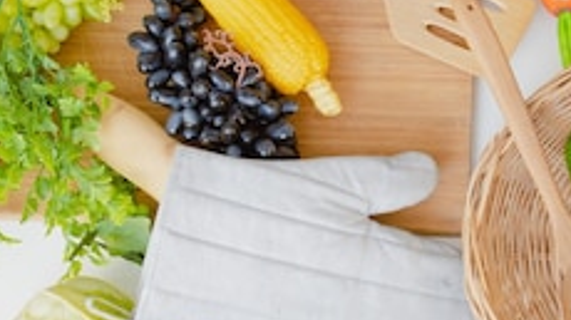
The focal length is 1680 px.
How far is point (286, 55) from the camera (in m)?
1.222
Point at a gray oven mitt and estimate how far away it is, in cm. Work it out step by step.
Pixel: (304, 261)
Opposite edges: (152, 231), (465, 293)
Size in the image = sqrt((465 - 152)^2 + (293 - 231)^2) = 319 px
Real size: about 22.7 cm
Depth = focal length * real size / size in the image = 1680 * 22.7 / 319 = 119.5 cm
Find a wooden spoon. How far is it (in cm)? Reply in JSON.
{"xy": [542, 179], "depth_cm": 116.6}
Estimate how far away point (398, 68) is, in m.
1.267
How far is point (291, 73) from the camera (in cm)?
122.5
